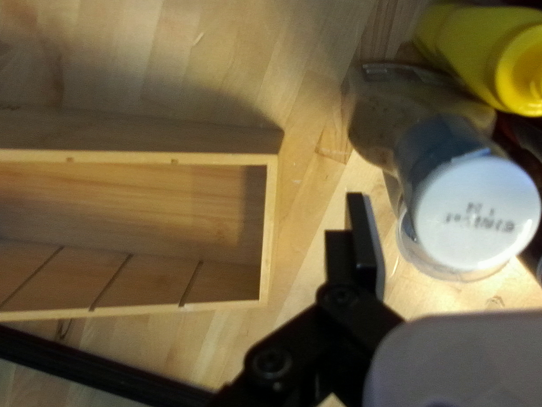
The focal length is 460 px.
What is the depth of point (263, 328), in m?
0.44
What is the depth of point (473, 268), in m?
0.16
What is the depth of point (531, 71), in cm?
19.7
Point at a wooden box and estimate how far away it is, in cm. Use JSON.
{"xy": [70, 214], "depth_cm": 39.0}
